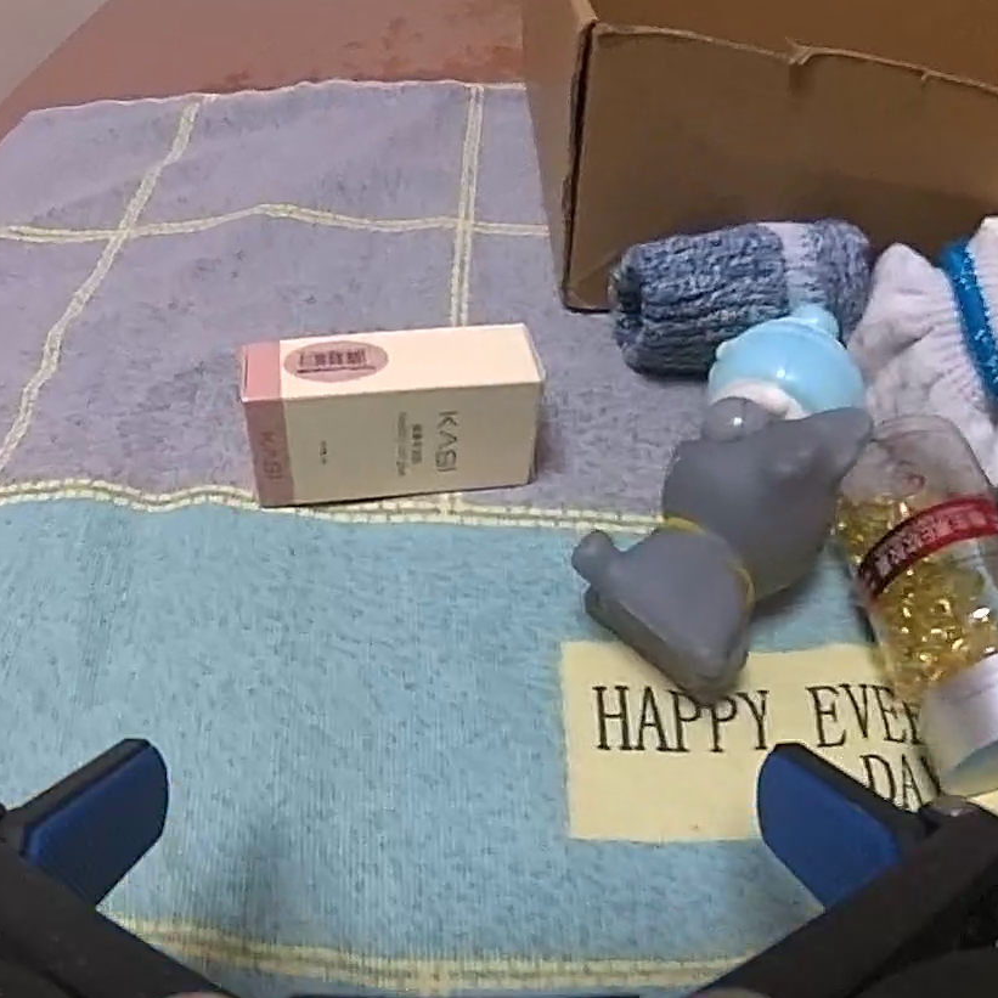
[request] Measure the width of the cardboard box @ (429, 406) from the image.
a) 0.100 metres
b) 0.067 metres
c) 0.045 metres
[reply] c) 0.045 metres
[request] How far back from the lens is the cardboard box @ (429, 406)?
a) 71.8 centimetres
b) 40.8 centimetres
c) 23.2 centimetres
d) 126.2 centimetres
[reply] c) 23.2 centimetres
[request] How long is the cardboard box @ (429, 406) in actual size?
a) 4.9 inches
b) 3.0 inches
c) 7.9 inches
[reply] b) 3.0 inches
